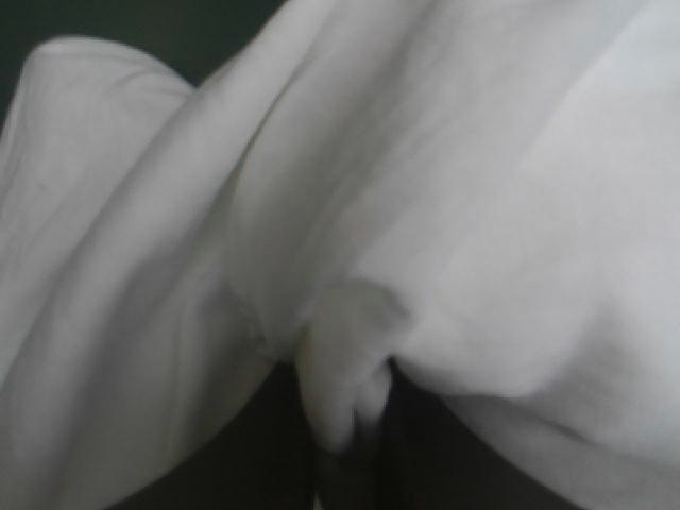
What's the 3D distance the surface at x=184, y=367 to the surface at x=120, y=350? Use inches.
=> 0.7 inches
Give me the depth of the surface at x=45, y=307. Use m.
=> 0.135 meters
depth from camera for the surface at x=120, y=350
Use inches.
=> 5.3 inches
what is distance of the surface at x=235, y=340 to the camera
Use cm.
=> 13.1 centimeters
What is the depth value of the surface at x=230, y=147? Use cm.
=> 12.6 centimeters
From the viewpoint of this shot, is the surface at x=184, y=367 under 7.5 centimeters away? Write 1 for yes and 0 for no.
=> 0
